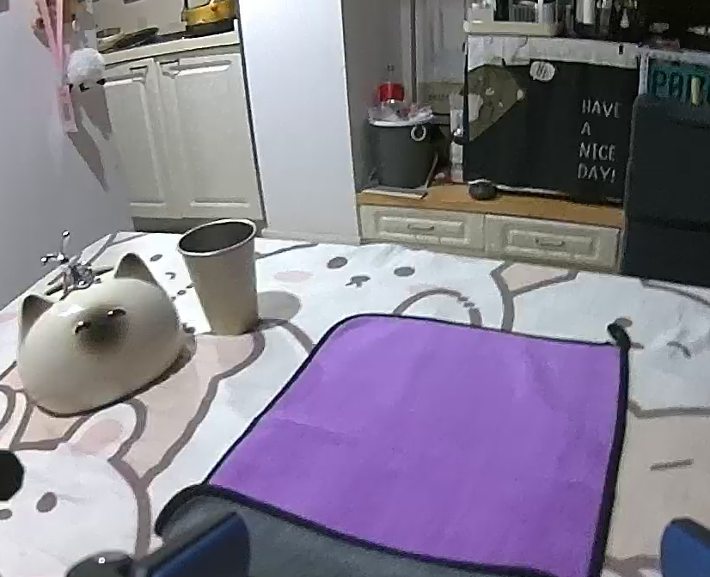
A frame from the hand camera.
How far does pixel (468, 438) lie from the point of view of this shot? 0.489 metres.
How much more distant than pixel (441, 525) is pixel (401, 427)? Approximately 0.095 metres.
Which sits further from the lens, pixel (584, 242) or pixel (624, 339)? pixel (584, 242)
Can you measure pixel (441, 525) to pixel (584, 242)? About 1.940 metres, straight-line.
How far are pixel (501, 173) and pixel (401, 427) from each other? Around 1.938 metres, point to point.
